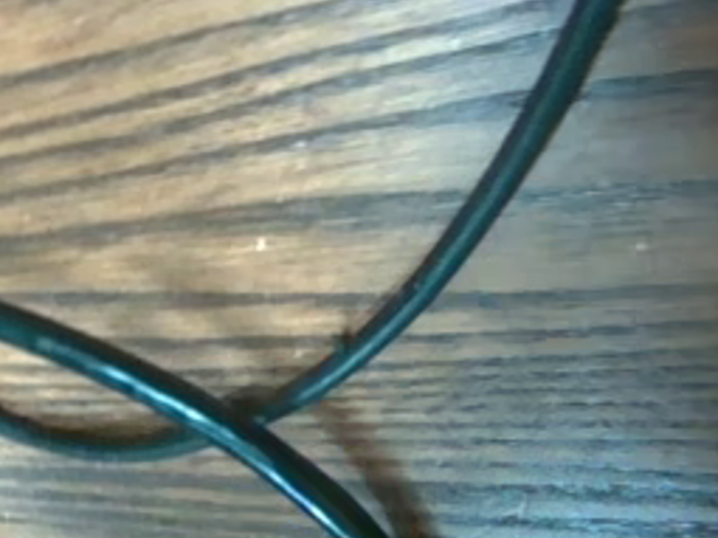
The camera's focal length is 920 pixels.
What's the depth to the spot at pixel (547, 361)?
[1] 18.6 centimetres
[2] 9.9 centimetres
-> [2]
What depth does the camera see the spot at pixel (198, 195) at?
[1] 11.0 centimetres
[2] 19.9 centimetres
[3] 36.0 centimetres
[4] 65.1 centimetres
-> [1]
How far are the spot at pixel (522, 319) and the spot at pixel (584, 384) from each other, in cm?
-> 0.9 centimetres.
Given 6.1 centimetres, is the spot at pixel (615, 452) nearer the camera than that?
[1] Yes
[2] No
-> [2]
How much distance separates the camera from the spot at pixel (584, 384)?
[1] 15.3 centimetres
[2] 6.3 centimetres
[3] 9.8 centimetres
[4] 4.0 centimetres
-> [3]
